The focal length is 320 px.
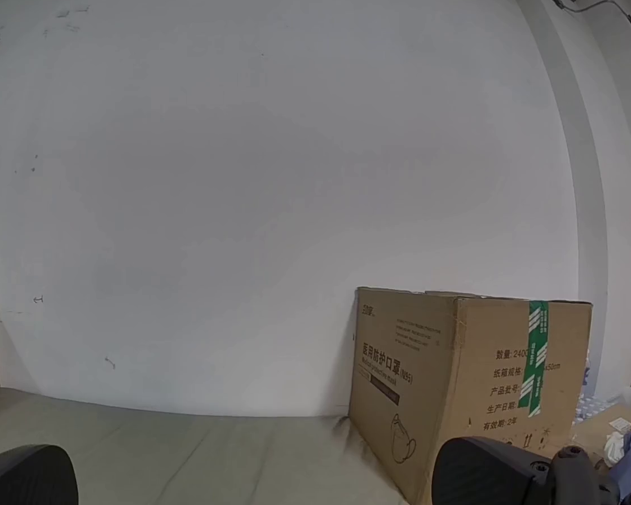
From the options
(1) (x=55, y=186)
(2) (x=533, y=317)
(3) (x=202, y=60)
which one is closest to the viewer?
(2) (x=533, y=317)

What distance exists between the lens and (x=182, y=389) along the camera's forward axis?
39.94 inches

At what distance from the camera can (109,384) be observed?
37.61 inches

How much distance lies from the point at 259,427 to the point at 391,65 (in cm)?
156.4

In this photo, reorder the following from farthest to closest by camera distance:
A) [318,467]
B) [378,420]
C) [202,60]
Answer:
[202,60], [378,420], [318,467]

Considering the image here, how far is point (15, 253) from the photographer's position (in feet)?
2.970

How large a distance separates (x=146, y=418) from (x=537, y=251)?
6.094 feet

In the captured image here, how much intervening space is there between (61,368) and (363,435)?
1168 mm

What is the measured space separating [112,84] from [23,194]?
598 millimetres

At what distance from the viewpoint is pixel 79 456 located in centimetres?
56.4

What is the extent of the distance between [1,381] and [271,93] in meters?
1.684

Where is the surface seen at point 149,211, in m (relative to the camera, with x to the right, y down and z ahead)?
(-0.590, -0.158, 1.046)

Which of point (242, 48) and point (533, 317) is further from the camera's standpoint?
point (242, 48)

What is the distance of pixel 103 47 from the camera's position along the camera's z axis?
1.054 m

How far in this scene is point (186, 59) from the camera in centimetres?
112.5

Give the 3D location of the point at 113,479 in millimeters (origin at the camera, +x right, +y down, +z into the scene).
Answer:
(-459, 534, 515)

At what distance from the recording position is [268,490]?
2.012 feet

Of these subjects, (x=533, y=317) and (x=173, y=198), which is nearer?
(x=533, y=317)

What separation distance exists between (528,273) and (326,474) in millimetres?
1292

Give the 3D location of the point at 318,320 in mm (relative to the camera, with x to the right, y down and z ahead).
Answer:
(13, 245, 1143)

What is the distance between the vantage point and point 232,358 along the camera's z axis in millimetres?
1065

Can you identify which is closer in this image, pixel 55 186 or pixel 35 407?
pixel 35 407

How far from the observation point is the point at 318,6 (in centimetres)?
126.1
